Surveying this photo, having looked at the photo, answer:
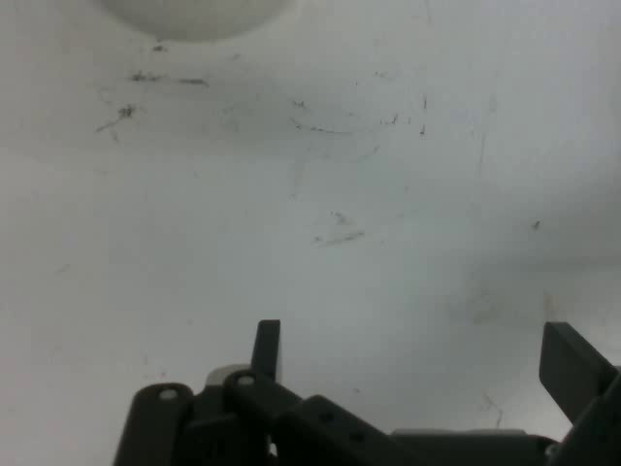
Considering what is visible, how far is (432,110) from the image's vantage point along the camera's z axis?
0.970ft

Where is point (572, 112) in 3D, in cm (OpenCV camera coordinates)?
(13.0, -6.0, 29.4)

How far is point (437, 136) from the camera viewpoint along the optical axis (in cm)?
29.6

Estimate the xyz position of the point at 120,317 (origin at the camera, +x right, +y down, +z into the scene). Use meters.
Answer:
(-0.099, 0.045, 0.307)

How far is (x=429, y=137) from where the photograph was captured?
297 mm

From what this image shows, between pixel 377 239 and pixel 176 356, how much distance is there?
4.81 inches

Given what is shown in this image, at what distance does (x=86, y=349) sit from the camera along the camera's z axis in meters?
0.309

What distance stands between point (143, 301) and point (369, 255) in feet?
0.393

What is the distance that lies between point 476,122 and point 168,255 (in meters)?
0.171

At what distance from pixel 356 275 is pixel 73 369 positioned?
156 mm

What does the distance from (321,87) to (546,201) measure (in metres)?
0.127

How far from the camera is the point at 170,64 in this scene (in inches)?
11.63

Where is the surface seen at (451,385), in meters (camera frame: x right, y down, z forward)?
(0.073, 0.080, 0.309)

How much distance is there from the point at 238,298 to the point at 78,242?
0.087m

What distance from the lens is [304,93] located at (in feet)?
0.971

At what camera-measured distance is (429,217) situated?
0.300 metres

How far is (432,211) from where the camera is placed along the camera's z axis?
0.299 m

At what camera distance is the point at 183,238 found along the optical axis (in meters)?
0.303
